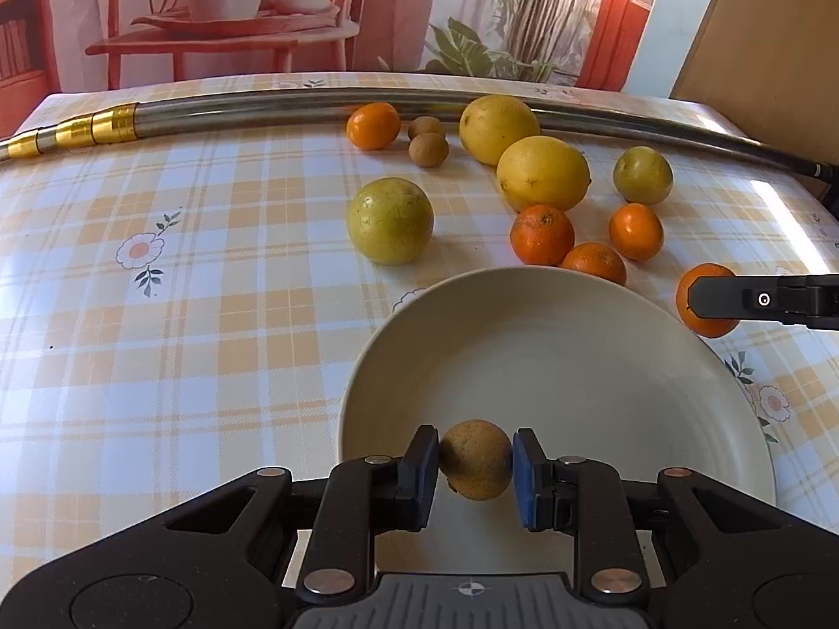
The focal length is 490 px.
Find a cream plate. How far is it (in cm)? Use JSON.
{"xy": [565, 357], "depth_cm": 24.4}
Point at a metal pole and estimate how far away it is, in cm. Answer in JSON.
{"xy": [234, 110], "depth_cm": 32.1}
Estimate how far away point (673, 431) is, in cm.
22.8
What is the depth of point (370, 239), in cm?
24.5
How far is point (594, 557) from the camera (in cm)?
6.6
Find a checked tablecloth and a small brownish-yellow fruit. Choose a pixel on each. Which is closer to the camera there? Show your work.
Checked tablecloth: at (155, 338), depth ≈ 20.3 cm
Small brownish-yellow fruit: at (475, 459), depth ≈ 13.6 cm
Compare the depths: 13.6 < 20.3
Closer to the camera: small brownish-yellow fruit
